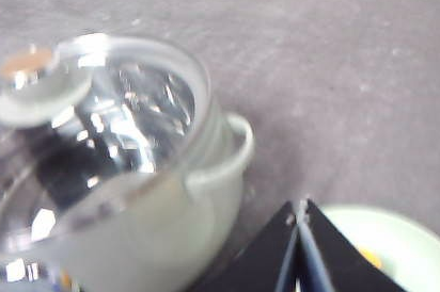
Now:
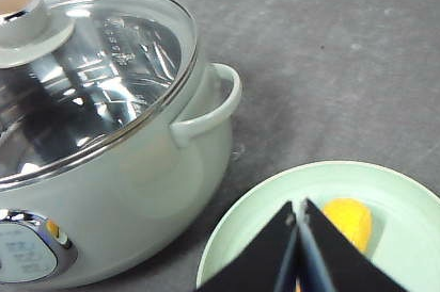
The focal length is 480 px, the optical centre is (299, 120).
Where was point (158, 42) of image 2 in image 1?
[171, 87]
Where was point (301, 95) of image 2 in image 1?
[310, 137]
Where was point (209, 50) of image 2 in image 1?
[220, 91]
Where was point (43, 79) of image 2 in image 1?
[57, 124]
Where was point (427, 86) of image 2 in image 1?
[436, 130]
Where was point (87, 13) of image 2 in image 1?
[102, 62]
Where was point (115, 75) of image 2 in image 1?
[128, 117]
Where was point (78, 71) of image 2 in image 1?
[91, 114]
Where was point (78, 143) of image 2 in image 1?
[90, 184]
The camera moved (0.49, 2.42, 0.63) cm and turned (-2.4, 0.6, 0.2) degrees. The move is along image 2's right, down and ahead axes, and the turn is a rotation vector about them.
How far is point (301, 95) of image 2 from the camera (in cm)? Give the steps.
Same point in image 1: (310, 137)
Lens distortion: small
Without the rotation = (310, 137) rotated by (2.4, -0.6, -0.2) degrees = (305, 117)
Disparity in y = 117 - 95 = 22 px
Pixels from centre = 117 - 120 = -3 px
Depth = (focal length * move down - pixels from centre * move ahead) / disparity = (480 * 2.42 - (-3) * 0.63) / 22 = (1161.6 - (-1.89)) / 22 = 1163.49 / 22 = 52.9 cm
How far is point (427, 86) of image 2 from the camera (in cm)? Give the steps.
Same point in image 1: (436, 130)
Lens distortion: small
Without the rotation = (436, 130) rotated by (2.4, -0.6, -0.2) degrees = (431, 109)
Disparity in y = 109 - 86 = 23 px
Pixels from centre = 109 - 120 = -11 px
Depth = (focal length * move down - pixels from centre * move ahead) / disparity = (480 * 2.42 - (-11) * 0.63) / 23 = (1161.6 - (-6.93)) / 23 = 1168.53 / 23 = 50.8 cm
